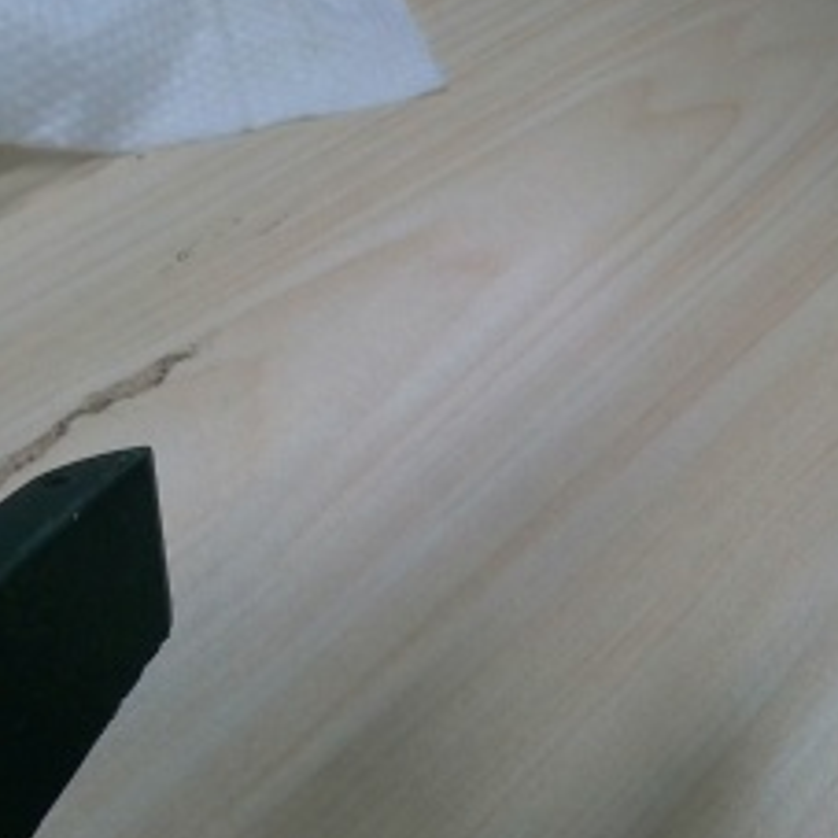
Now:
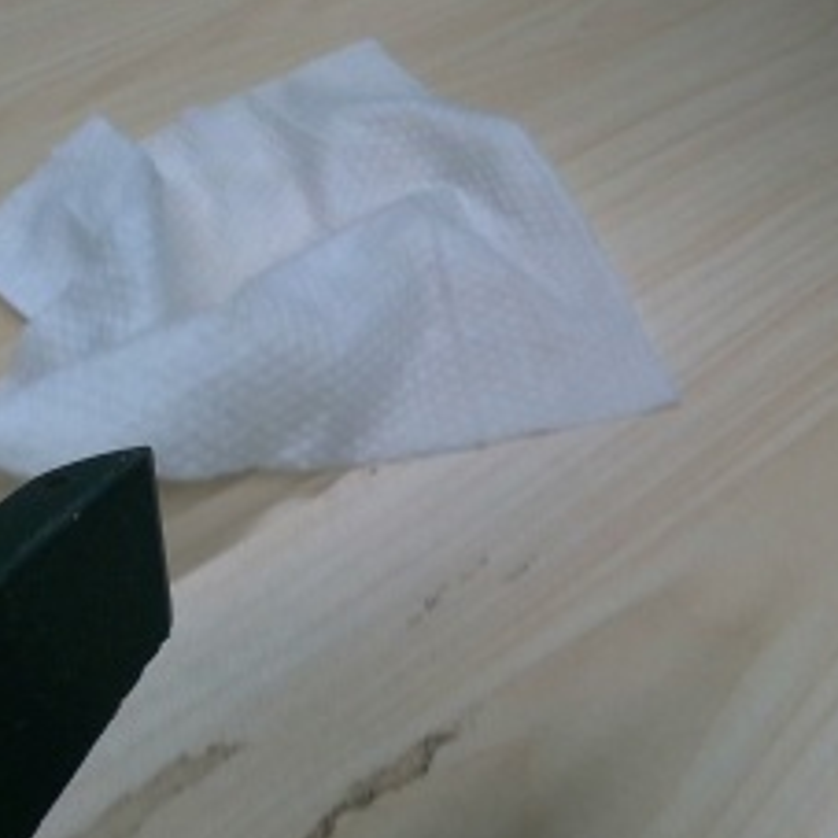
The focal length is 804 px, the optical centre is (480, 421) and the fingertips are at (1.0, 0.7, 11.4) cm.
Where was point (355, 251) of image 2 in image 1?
out of view
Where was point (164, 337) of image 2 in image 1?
out of view
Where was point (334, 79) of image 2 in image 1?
out of view
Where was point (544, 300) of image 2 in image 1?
[315, 3]
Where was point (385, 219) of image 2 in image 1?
out of view
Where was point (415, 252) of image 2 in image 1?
out of view
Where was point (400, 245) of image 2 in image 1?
out of view
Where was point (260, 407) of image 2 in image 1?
[4, 75]
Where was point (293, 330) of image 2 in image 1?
[34, 0]
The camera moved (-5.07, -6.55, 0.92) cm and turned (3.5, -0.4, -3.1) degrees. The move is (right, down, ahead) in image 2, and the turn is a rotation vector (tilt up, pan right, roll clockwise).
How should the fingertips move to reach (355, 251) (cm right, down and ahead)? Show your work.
Match in image 1: out of view, so can't triangulate
Depth ~ 19.2 cm
Right of the camera = (x - centre x) * depth / focal length = (355 - 480) * 19.2 / 804 = -3.0 cm
Down from the camera = (y - centre y) * depth / focal length = (251 - 421) * 19.2 / 804 = -4.1 cm
Offset = (right, down, depth) - fingertips = (-3.0, -4.1, 19.2) - (1.0, 0.7, 11.4) = (-4.0, -4.8, 7.8) cm
If I closed now, would that point be between the fingertips? no
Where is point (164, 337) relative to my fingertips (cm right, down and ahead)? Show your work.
Match in image 1: out of view, so can't triangulate
Depth ~ 15.6 cm
Right of the camera = (x - centre x) * depth / focal length = (164 - 480) * 15.6 / 804 = -6.1 cm
Down from the camera = (y - centre y) * depth / focal length = (337 - 421) * 15.6 / 804 = -1.6 cm
Offset = (right, down, depth) - fingertips = (-6.1, -1.6, 15.6) - (1.0, 0.7, 11.4) = (-7.1, -2.3, 4.2) cm
If I closed now, would that point be between the fingertips? no
